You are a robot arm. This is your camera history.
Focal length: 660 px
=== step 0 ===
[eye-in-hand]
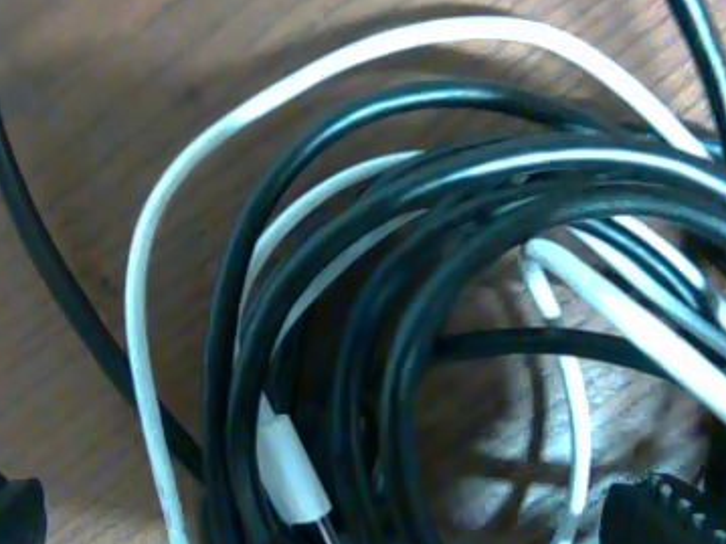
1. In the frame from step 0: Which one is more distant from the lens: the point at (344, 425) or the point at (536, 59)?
Out of the point at (344, 425) and the point at (536, 59), the one further from the camera is the point at (536, 59).
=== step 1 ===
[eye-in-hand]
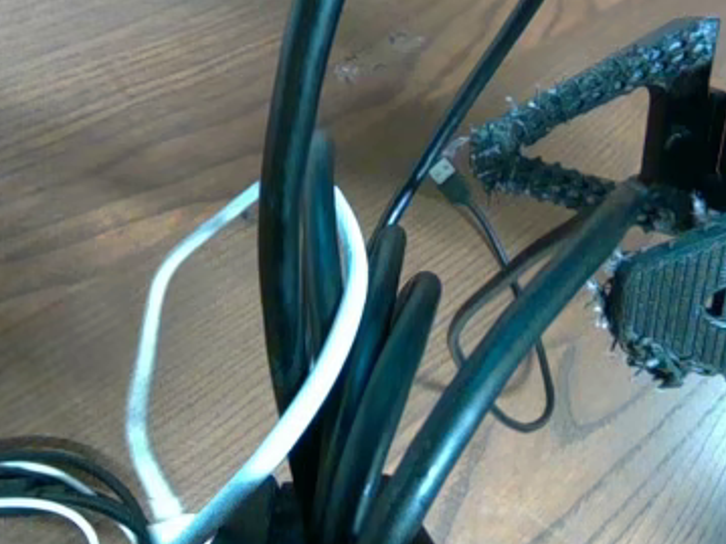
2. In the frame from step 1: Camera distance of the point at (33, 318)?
The z-distance from the camera to the point at (33, 318) is 11.7 inches.
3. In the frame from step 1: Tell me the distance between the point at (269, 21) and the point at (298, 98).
distance from the point at (269, 21) to the point at (298, 98) is roughly 14.6 inches
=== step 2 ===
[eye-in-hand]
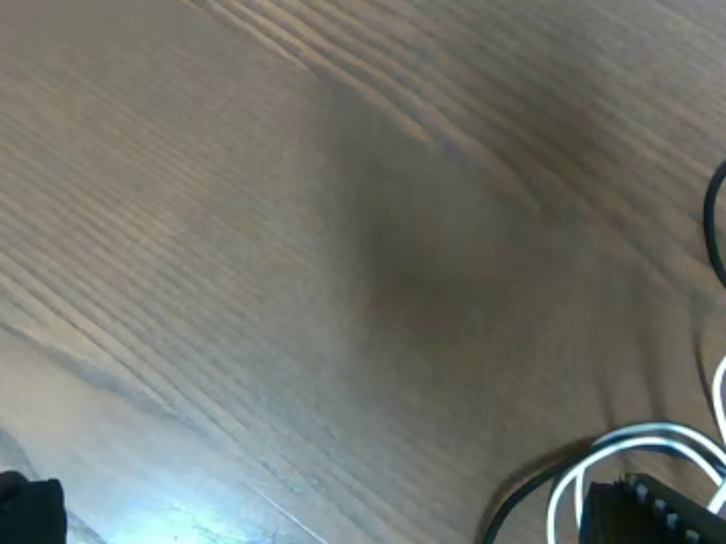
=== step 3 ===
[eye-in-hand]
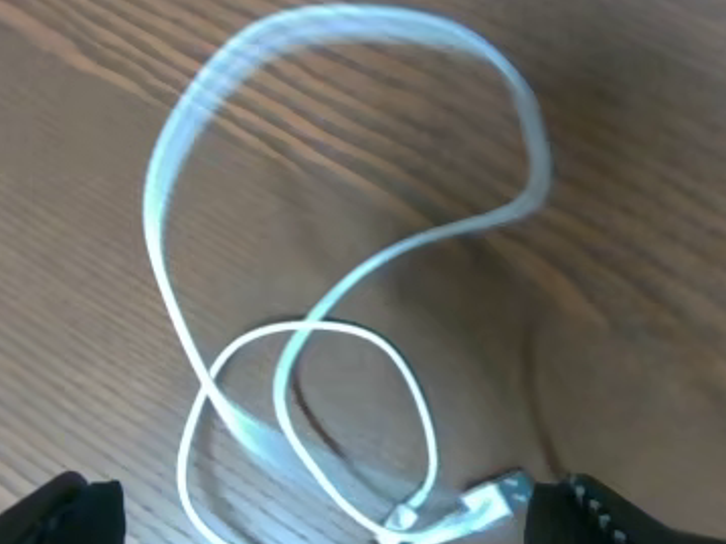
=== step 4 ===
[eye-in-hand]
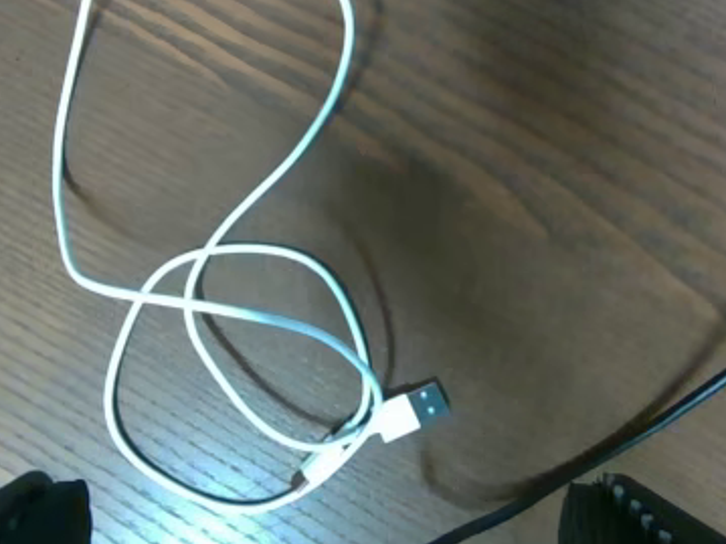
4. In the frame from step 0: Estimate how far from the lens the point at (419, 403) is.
From where the picture was taken, the point at (419, 403) is about 4.8 inches away.
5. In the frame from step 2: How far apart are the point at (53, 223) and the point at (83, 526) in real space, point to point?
Between the point at (53, 223) and the point at (83, 526), the distance is 5.8 inches.
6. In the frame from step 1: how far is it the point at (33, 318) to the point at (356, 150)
The estimated distance from the point at (356, 150) to the point at (33, 318) is 8.2 inches.
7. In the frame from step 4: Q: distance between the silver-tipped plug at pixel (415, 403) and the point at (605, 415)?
Going straight from the silver-tipped plug at pixel (415, 403) to the point at (605, 415) covers 2.8 inches.
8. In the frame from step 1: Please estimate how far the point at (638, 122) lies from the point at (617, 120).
The segment joining the point at (638, 122) and the point at (617, 120) has a length of 0.8 inches.
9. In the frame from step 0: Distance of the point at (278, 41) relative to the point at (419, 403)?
The distance of the point at (419, 403) from the point at (278, 41) is about 2.8 inches.
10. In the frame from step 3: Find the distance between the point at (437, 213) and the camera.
The distance between the lens and the point at (437, 213) is 10.8 inches.
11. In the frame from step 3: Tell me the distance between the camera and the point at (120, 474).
Measured from the camera, the point at (120, 474) is 10.2 inches away.
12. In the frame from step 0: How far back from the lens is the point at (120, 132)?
Along the camera's viewing axis, the point at (120, 132) is 4.7 inches out.
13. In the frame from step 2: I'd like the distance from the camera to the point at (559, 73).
Seen from the camera, the point at (559, 73) lies at a depth of 13.9 inches.
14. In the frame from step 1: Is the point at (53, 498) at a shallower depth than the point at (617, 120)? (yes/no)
Yes
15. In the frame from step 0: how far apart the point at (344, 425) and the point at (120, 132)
The estimated distance from the point at (120, 132) to the point at (344, 425) is 2.7 inches.
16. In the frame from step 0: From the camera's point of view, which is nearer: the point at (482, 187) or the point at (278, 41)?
Checking the point at (482, 187) against the point at (278, 41), the one with less depth is the point at (482, 187).
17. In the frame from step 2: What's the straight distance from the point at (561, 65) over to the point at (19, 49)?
The distance separating the point at (561, 65) and the point at (19, 49) is roughly 11.3 inches.
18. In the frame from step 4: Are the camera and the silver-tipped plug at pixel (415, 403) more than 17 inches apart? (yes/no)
No
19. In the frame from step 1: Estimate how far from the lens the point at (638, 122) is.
In camera coordinates, the point at (638, 122) has a depth of 20.6 inches.
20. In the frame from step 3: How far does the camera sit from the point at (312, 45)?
The point at (312, 45) lies at roughly 11.5 inches from the camera.
